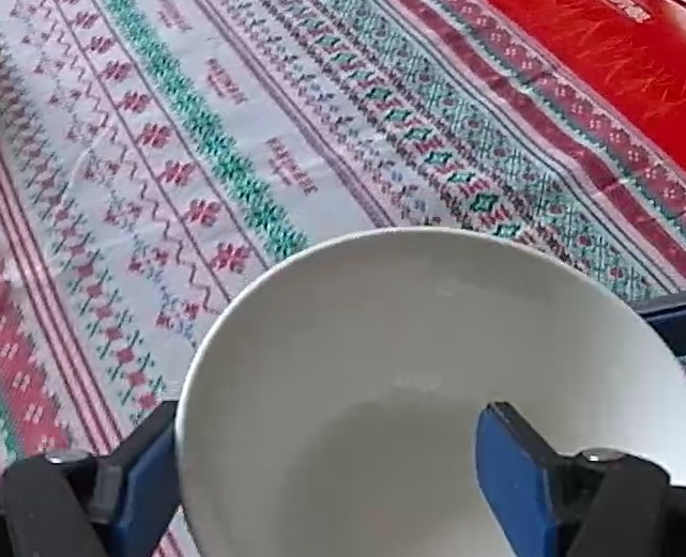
The distance between the camera and the point at (457,279) comes out to 18.6 centimeters.
Seen from the camera, the point at (52,145) lies at a depth of 35.7 centimeters.
Of the two, the point at (393,548) and the point at (569,473), the one nearest the camera is the point at (569,473).
The point at (166,447) is at a depth of 13.3 centimeters.
